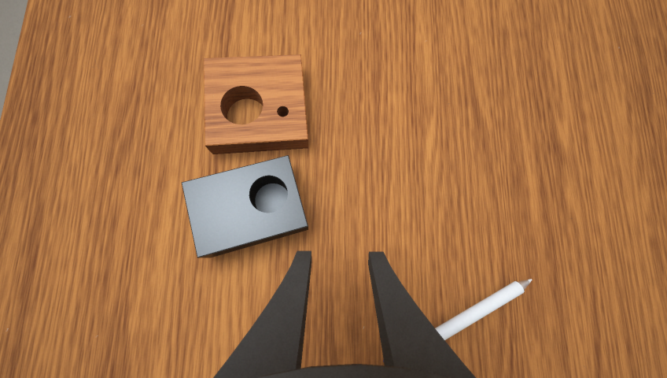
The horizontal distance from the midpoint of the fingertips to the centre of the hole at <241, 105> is 10.7 centimeters.
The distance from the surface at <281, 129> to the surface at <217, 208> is 6.0 centimeters.
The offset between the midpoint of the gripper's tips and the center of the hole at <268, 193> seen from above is 5.1 centimeters.
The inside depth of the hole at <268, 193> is 2.1 centimeters.
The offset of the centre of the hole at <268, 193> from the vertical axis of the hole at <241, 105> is 6.0 centimeters.
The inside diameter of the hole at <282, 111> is 0.7 centimeters.
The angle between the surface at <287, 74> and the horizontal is 0 degrees.
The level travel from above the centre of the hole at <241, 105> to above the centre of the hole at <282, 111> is 2.5 centimeters.
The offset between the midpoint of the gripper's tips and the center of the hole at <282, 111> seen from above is 9.3 centimeters.
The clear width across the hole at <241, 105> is 2.6 centimeters.
